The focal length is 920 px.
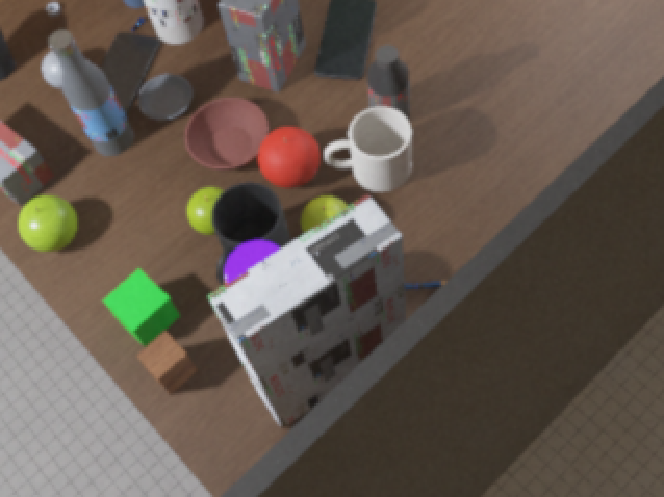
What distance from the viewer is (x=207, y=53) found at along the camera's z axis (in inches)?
55.06

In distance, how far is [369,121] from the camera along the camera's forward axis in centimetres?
124.3

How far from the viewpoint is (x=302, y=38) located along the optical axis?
1366mm

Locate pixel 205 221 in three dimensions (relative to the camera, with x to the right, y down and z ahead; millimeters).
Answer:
(-169, -36, 1212)

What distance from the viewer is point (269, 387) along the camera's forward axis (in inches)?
39.37

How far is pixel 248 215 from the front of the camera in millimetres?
1236

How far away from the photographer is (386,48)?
3.935 ft

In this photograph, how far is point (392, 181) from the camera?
4.084 feet

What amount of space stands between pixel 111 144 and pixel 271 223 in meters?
0.265

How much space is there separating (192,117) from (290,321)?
19.97 inches

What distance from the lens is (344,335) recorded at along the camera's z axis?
3.324 feet

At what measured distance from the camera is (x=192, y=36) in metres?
1.410

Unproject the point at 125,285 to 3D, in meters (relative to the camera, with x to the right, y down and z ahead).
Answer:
(-0.264, 0.047, 1.167)

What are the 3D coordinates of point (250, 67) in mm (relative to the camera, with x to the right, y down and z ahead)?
(-120, -264, 1325)
